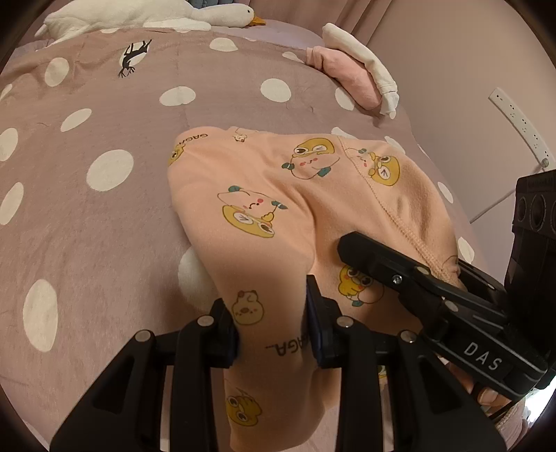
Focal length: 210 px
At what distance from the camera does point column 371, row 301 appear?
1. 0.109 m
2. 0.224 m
1
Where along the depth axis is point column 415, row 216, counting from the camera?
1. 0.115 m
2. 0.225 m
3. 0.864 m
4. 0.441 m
1
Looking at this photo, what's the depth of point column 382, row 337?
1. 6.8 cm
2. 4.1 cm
1
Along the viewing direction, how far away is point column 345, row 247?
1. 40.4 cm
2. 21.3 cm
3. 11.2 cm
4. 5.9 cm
3
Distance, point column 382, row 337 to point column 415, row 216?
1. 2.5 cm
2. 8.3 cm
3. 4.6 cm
2
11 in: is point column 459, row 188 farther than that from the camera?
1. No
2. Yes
2
